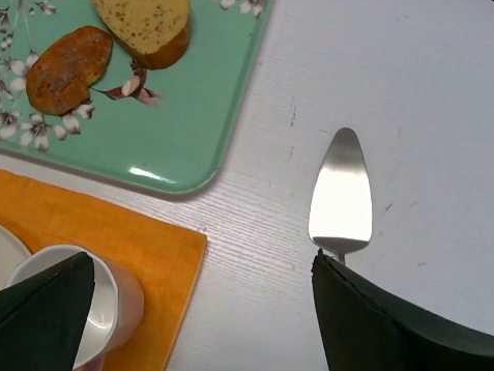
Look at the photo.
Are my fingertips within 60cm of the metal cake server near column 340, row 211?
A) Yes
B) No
A
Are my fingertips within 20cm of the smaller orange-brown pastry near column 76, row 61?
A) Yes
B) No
B
